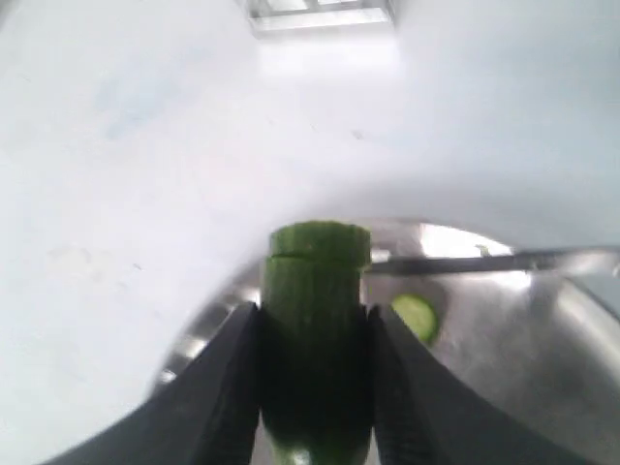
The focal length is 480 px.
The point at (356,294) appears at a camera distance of eleven centimetres.
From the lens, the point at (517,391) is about twenty-one centimetres away.
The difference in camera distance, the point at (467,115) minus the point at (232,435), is nineteen centimetres.
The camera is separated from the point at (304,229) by eleven centimetres.
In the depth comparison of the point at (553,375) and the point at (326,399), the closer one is the point at (326,399).
